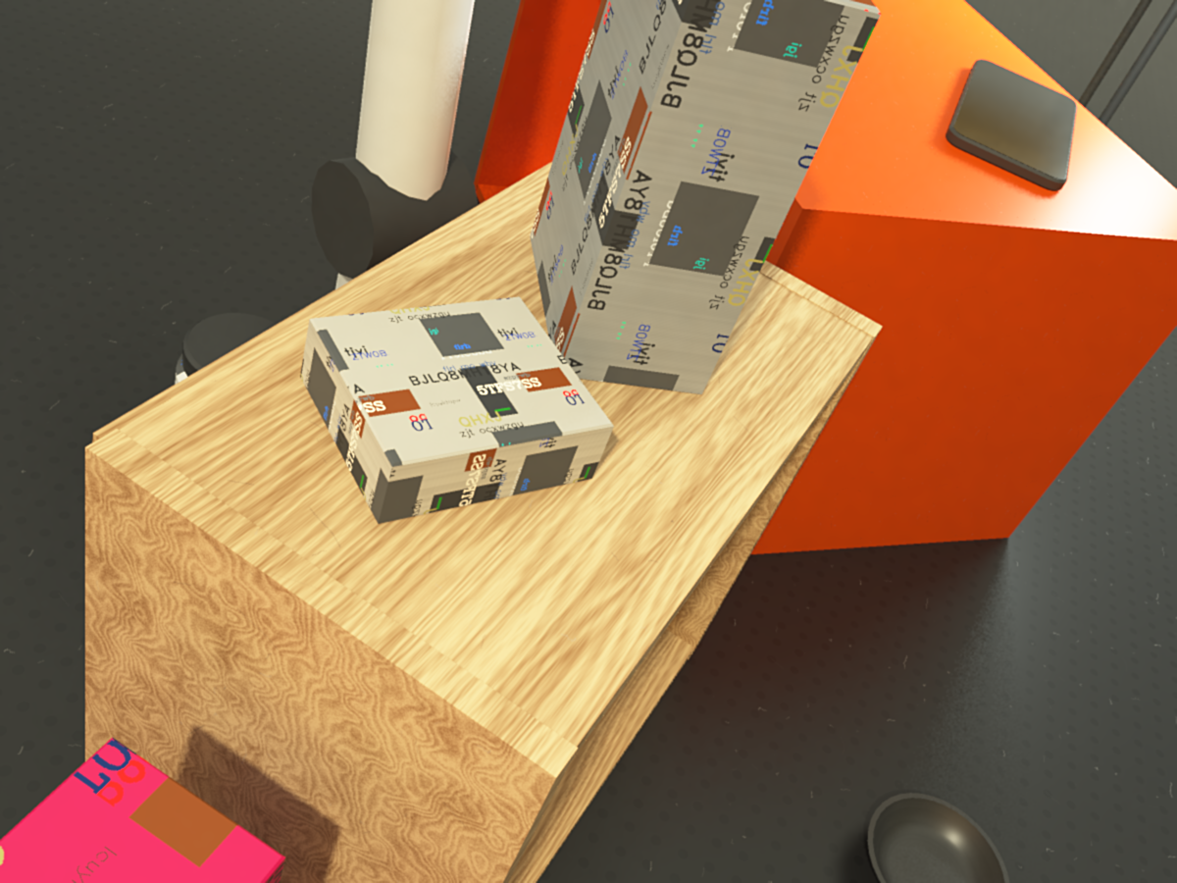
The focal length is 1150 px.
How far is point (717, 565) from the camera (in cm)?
64.6
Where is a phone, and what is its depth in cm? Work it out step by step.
Location: (1014, 125)
Endpoints: (959, 98), (1070, 148)
Size in the image = √((1070 - 959)² + (148 - 98)²) = 122 px
Real size ≈ 7.5 cm
Depth = focal length · real size / size in the image = 1150 · 7.5 / 122 = 70.7 cm
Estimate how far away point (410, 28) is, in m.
0.60
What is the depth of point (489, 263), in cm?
48.5
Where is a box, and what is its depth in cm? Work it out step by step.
Location: (450, 405)
Endpoints: (325, 425), (574, 372)
Size in the image = √((574 - 325)² + (425 - 372)²) = 255 px
Real size ≈ 8.7 cm
Depth = focal length · real size / size in the image = 1150 · 8.7 / 255 = 39.2 cm
